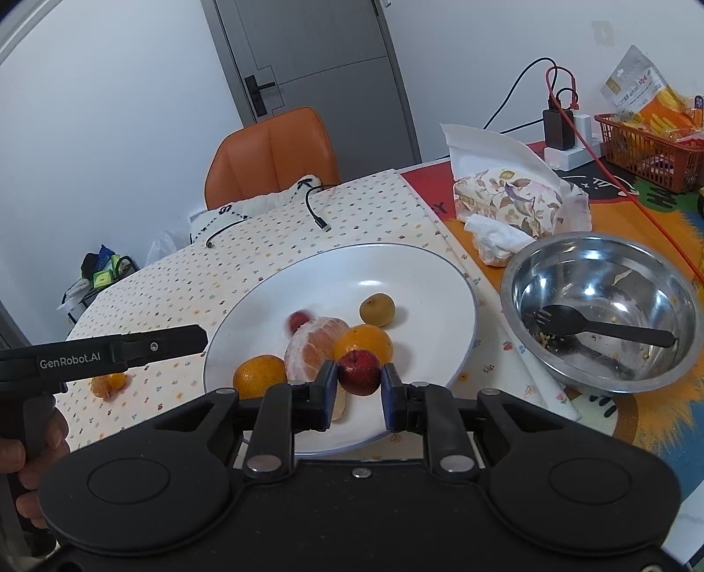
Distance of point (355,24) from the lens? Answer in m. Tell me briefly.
1.312 m or so.
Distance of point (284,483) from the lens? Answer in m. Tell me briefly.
0.051 m or so.
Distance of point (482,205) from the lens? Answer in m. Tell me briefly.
0.324 m or so.
